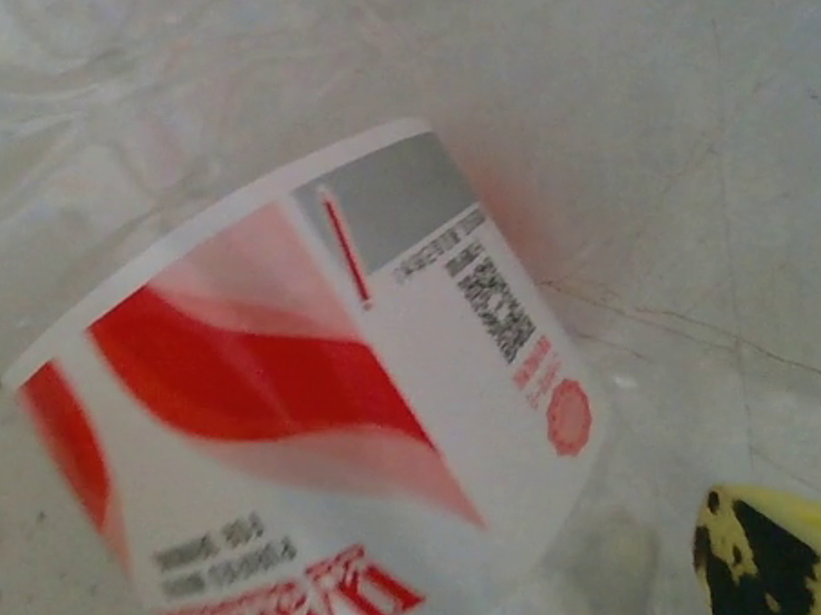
Input: Where do I need to move, side to side and up and down, to be pointing at the red-and-white labelled bottle at (316, 434)?
1: 2mm left, then 27mm down
2: 2mm left, then 27mm up
Output: 2
